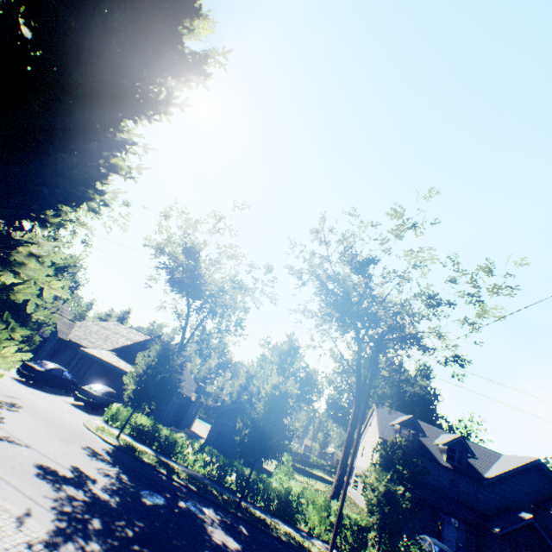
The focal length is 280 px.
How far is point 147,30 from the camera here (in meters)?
7.42

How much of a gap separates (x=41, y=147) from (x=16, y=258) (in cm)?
240

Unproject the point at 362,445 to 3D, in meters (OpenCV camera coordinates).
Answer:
(11.72, 22.91, 37.31)

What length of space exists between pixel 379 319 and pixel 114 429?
19580 mm

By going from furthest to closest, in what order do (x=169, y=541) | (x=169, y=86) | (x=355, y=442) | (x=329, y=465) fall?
(x=329, y=465), (x=355, y=442), (x=169, y=541), (x=169, y=86)

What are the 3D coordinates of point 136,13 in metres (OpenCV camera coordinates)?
(-3.70, -6.97, 7.32)

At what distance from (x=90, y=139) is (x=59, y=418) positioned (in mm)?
16478

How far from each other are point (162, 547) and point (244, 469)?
10080 mm

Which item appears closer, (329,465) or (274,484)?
(274,484)

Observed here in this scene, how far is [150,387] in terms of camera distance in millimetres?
16859

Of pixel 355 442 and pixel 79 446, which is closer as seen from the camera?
pixel 79 446

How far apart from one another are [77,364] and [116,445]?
21.4 meters

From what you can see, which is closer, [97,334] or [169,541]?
[169,541]

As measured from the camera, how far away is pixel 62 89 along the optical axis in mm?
5406

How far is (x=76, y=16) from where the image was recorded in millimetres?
5637

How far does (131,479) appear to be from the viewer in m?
11.9

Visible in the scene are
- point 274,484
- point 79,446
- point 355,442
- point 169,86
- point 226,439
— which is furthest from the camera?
point 226,439

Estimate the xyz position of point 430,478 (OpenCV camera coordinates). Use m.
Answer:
(16.06, 20.98, 28.62)

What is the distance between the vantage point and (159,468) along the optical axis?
1458 centimetres

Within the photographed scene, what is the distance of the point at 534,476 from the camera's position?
2839 centimetres

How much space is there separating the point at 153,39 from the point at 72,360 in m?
35.0

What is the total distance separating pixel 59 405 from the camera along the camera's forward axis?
58.0 feet

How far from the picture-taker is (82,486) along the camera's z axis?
948cm
